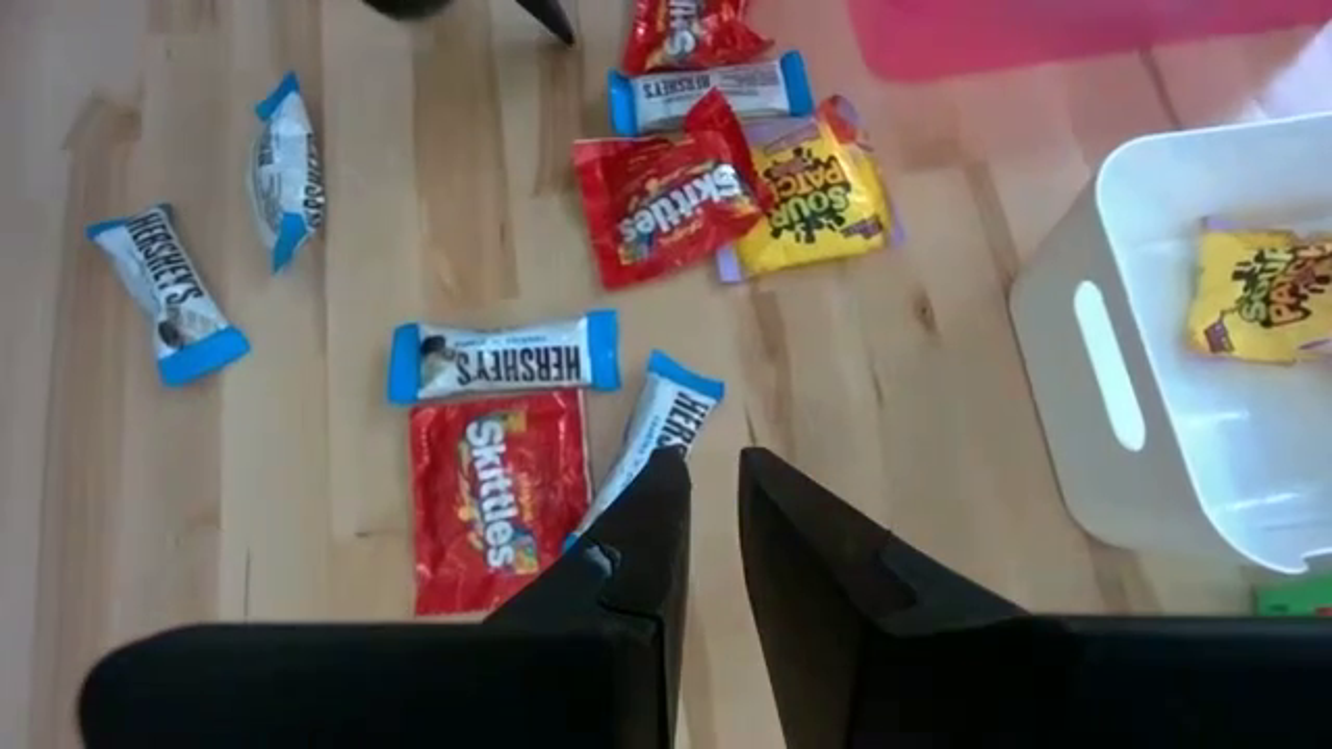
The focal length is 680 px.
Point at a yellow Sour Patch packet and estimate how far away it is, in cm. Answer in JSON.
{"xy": [1260, 313], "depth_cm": 26.4}
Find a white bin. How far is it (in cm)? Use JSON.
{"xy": [1168, 489], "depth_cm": 19.9}
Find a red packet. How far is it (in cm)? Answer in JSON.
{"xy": [502, 492], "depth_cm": 26.8}
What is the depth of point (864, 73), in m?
0.322
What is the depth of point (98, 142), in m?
0.326
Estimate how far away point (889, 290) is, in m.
0.292
